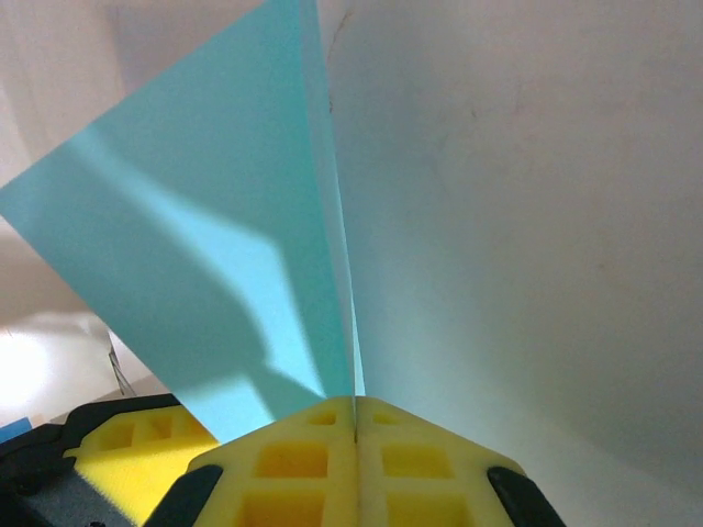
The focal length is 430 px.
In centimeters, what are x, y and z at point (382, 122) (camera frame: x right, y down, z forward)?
(0.8, -3.3, 10.0)

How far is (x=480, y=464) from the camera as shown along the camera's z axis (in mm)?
64

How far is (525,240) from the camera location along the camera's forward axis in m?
0.082

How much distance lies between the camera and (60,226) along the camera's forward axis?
0.117 m

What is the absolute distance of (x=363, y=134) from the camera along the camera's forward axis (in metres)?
0.106

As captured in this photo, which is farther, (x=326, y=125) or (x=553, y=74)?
(x=326, y=125)

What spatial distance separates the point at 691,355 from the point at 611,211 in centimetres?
2.5

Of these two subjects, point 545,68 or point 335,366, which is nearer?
point 545,68

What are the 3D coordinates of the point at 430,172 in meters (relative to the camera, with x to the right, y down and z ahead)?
(0.018, -0.020, 0.094)

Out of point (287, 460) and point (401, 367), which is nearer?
point (287, 460)

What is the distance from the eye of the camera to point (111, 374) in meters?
0.695

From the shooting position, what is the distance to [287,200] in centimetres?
11.0

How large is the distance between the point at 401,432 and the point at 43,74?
550mm

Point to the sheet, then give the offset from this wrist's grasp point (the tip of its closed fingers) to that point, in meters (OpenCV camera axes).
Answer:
(221, 253), offset (-0.036, -0.036, 0.021)

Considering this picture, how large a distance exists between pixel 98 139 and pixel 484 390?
0.374ft

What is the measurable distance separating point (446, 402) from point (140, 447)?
3.62 inches

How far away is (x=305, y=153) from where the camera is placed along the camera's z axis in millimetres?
107

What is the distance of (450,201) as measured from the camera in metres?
0.093
